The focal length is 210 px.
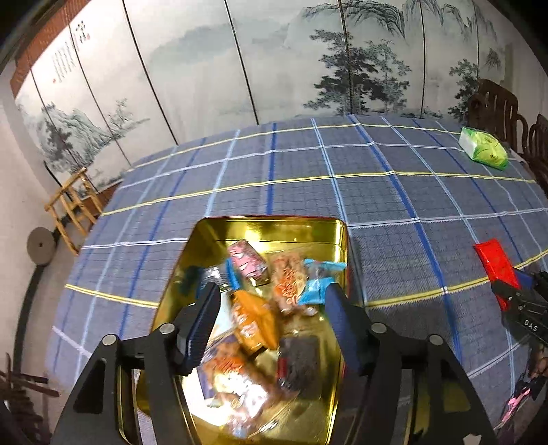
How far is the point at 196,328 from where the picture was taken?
0.07m

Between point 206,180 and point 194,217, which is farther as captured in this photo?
point 206,180

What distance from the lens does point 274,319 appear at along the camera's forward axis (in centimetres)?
17.1

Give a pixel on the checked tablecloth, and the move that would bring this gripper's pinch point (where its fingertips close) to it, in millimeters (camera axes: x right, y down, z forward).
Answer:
[376, 191], offset (161, -99, 164)

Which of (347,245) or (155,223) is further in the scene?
(155,223)

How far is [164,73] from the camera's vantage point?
2.414 feet

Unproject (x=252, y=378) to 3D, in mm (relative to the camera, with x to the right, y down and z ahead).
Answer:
(-16, 112, 133)

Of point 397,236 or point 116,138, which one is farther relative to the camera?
point 116,138

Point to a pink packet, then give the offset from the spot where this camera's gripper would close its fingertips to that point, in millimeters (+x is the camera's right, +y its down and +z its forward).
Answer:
[247, 262], offset (-27, -4, 88)

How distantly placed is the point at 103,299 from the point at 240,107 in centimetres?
101.6

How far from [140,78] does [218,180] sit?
1.00 m

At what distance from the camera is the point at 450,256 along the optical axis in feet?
0.66

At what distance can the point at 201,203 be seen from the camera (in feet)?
1.16

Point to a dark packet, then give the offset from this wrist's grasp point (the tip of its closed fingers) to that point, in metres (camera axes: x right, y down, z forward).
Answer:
(298, 363), offset (0.021, 0.073, 0.020)

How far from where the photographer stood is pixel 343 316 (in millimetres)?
79

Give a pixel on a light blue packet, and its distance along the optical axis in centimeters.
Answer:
(316, 282), 18.2 centimeters

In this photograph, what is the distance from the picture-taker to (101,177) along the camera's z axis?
1.25 metres

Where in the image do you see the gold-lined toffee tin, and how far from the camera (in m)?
(274, 227), 0.241 m

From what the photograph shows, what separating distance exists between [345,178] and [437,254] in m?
0.19

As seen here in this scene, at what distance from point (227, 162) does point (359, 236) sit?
312mm

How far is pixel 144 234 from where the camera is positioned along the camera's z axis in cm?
33.4

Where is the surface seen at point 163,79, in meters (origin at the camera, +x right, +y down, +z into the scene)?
(-0.566, -0.792, 0.763)

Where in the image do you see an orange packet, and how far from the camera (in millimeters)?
(255, 320), 167 millimeters
